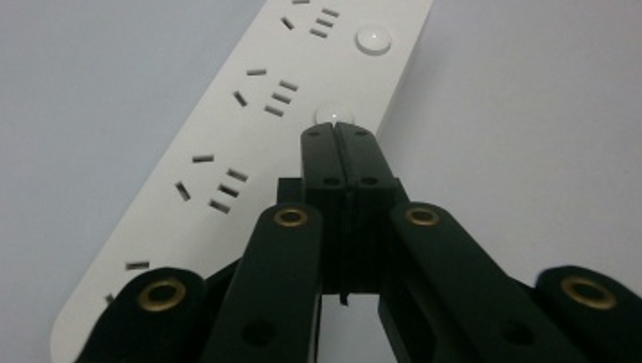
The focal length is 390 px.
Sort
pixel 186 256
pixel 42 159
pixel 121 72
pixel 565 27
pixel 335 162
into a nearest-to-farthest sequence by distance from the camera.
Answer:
pixel 335 162, pixel 186 256, pixel 42 159, pixel 121 72, pixel 565 27

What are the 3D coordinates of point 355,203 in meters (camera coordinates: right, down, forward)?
(0.007, 0.005, 0.081)

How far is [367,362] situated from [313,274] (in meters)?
0.105

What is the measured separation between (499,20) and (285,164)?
0.507ft

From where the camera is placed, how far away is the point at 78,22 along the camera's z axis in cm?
20.7

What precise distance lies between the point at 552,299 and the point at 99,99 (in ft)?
0.659

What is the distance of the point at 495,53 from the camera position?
0.677ft

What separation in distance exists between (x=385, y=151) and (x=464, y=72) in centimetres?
6.3

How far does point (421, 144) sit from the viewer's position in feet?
0.604

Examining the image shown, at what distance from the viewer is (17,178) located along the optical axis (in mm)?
169

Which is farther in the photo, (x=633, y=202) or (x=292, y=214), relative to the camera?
(x=633, y=202)

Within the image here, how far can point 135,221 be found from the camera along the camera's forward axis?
0.445 ft

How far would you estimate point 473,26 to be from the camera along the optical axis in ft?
0.700

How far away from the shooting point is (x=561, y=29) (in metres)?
0.214

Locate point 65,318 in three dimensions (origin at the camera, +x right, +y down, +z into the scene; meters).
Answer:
(-0.082, 0.044, 0.122)

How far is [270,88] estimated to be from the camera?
159 mm

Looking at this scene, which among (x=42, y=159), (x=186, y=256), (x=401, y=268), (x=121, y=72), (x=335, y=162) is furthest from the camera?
(x=121, y=72)

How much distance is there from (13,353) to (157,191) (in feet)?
0.273

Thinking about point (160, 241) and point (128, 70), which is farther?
point (128, 70)

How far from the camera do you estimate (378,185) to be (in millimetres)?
81

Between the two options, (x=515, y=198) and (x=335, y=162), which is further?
(x=515, y=198)

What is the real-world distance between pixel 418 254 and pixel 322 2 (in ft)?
0.485

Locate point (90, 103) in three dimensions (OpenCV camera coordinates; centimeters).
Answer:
(-11.3, -3.8, 18.6)
